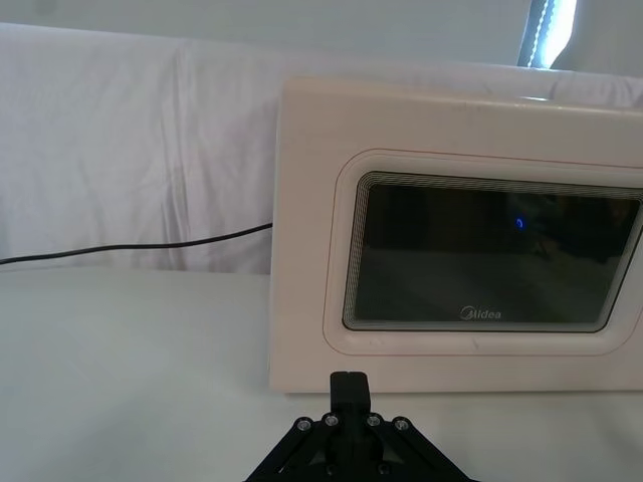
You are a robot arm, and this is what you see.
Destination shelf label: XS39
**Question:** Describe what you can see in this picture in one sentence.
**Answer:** A pale Midea microwave with a dark door window sits on a light surface in front of a white cloth, with a black cable running off to the left and your black gripper at the bottom.

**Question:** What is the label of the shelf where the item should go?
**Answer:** XS39

**Question:** Is the camera closer to the spot at pixel (165, 423) than to the spot at pixel (565, 125)? Format: JSON
**Answer:** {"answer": false}

**Question:** Which is farther from the spot the photo was taken from, the spot at pixel (161, 72) or the microwave near (452, 251)? Format: JSON
**Answer:** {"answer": "spot at pixel (161, 72)"}

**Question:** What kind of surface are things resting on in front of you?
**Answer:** A plain, pale flat surface

**Question:** What's the length of the vector from the spot at pixel (165, 423) to the microwave near (452, 251)? Answer in millimetres. Format: JSON
**Answer:** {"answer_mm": 259}

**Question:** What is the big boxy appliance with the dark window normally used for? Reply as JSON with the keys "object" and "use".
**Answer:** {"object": "microwave", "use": "heating food"}

